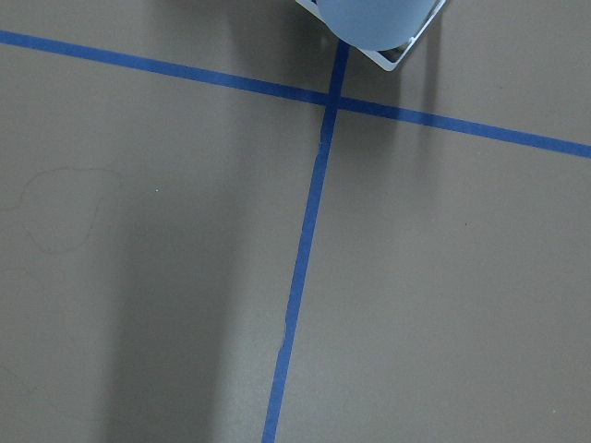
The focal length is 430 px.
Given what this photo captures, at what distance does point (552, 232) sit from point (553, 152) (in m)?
0.066

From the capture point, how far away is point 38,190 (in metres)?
0.339

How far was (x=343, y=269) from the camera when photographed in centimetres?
34.9

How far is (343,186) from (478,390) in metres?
0.204

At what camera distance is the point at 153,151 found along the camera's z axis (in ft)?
1.124

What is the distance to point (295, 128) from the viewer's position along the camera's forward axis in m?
0.347

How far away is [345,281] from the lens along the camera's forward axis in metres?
0.350

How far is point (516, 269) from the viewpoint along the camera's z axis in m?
0.355

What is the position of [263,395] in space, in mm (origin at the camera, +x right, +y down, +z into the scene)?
(-26, 143, 347)

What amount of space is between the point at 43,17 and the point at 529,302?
45.9cm

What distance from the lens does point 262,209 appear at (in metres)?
0.346

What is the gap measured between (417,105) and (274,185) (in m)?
0.135

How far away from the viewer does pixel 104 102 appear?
0.341 m

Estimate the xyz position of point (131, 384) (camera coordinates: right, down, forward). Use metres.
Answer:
(-0.132, 0.133, 0.343)

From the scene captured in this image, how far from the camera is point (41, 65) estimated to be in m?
0.338

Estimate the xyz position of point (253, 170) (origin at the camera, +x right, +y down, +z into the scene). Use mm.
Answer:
(-34, -40, 346)

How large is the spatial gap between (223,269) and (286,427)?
0.140 m

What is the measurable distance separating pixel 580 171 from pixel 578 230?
0.050 meters
